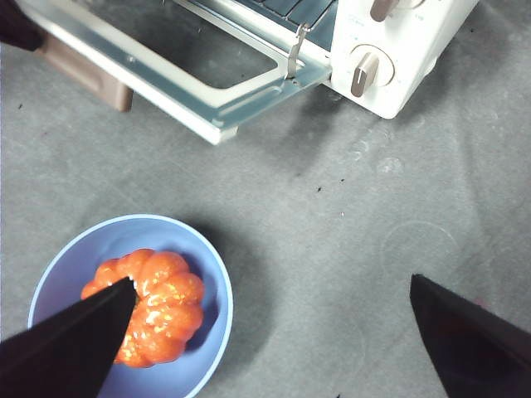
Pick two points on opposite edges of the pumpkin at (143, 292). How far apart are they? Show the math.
Physical size ~ 7.8 cm
Edge pixels: (124, 256), (177, 357)
Size in pixels = sqrt((177 - 124)**2 + (357 - 256)**2) = 114 px
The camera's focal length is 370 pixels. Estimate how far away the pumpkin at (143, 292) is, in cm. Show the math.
Depth = focal length * physical size / size in pixels = 370 * 7.8 / 114 = 25.3 cm
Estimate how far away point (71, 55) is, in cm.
23.0
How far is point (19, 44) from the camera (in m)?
0.231
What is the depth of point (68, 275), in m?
0.270
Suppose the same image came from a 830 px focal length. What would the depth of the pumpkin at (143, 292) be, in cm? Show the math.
Depth = focal length * physical size / size in pixels = 830 * 7.8 / 114 = 56.8 cm
